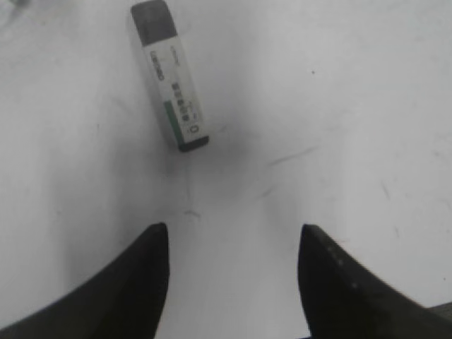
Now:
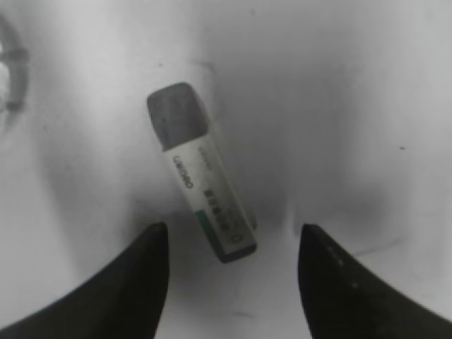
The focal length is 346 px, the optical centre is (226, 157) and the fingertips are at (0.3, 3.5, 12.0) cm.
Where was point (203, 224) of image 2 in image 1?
[168, 113]
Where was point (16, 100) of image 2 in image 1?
out of view
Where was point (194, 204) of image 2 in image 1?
[164, 95]
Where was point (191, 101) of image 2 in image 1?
[166, 12]
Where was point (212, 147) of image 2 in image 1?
[180, 48]
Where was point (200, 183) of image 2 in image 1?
[170, 77]
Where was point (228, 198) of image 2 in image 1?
[190, 93]
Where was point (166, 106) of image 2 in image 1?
[147, 13]
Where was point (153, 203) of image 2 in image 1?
[127, 103]
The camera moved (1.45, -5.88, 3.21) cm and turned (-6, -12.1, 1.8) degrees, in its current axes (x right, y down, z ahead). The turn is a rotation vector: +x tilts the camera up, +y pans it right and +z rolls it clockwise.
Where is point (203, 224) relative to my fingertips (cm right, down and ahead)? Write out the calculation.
Same point in image 1: (168, 113)
Lens distortion: small
Without the rotation = (168, 113) rotated by (6, 12.1, -1.8) degrees = (239, 77)
Shift in y = 77 − 224 = -147 px
Pixels from centre = 77 − 157 = -80 px
Depth = (focal length × move down − pixels from centre × move ahead) / shift = (346 × (-5.88) − (-80) × 3.21) / (-147) = (-2034.48 − (-256.8)) / (-147) = -1777.68 / (-147) = 12.1 cm
Right of the camera = (x − centre x) × depth / focal length = (203 − 226) × 12.1 / 346 = -0.8 cm
Down from the camera = (y − centre y) × depth / focal length = (224 − 157) × 12.1 / 346 = 2.3 cm
From the fingertips = (right, down, depth) − fingertips = (-0.8, 2.3, 12.1) − (0.3, 3.5, 12.0) = (-1.1, -1.2, 0.1) cm
If I closed now, would that point be between the fingertips? maybe
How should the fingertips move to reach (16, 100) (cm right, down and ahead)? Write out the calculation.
Same point in image 1: out of view, so can't triangulate
Estimated depth ≈ 11.1 cm
Right of the camera = (x − centre x) × depth / focal length = (16 − 226) × 11.1 / 346 = -6.7 cm
Down from the camera = (y − centre y) × depth / focal length = (100 − 157) × 11.1 / 346 = -1.8 cm
From the fingertips = (right, down, depth) − fingertips = (-6.7, -1.8, 11.1) − (0.3, 3.5, 12.0) = (-7.0, -5.3, -0.9) cm
If I closed now, would that point be between the fingertips? no
